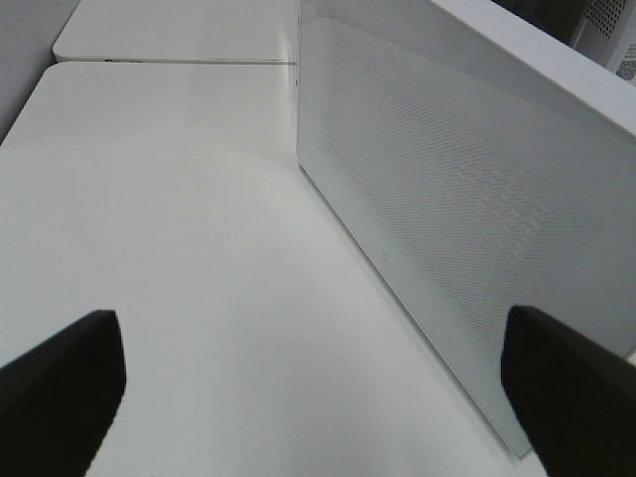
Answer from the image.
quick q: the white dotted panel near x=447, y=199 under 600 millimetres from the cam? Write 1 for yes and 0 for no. 1
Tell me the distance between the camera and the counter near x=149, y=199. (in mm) 479 millimetres
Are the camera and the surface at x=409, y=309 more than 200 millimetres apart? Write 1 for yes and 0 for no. 1
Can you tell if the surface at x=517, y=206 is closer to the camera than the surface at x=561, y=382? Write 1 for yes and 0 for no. 0
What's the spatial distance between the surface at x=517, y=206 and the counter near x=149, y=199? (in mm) 351 millimetres
